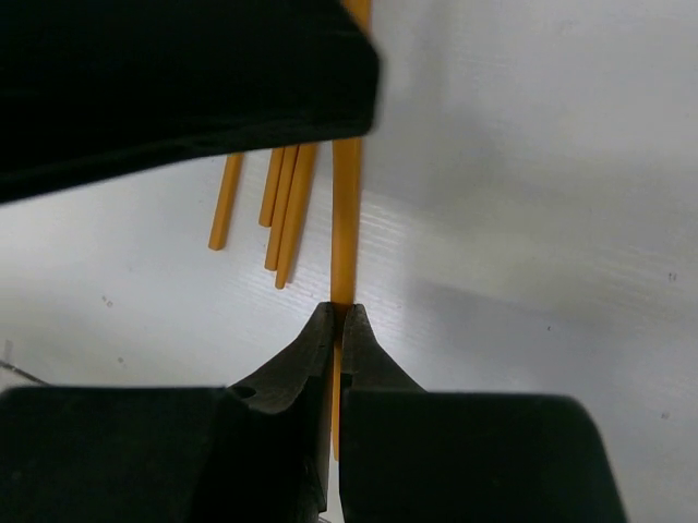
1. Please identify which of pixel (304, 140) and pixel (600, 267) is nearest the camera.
Pixel (304, 140), it seems.
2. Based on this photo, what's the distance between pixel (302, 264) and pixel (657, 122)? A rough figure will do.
167 millimetres or so.
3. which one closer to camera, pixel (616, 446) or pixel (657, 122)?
Going with pixel (657, 122).
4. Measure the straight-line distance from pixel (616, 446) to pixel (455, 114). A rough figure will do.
Roughly 168 millimetres in a straight line.
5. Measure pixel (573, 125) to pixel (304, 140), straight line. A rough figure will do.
It comes to 149 millimetres.
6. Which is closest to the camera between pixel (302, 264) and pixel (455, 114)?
Pixel (455, 114) is nearer.
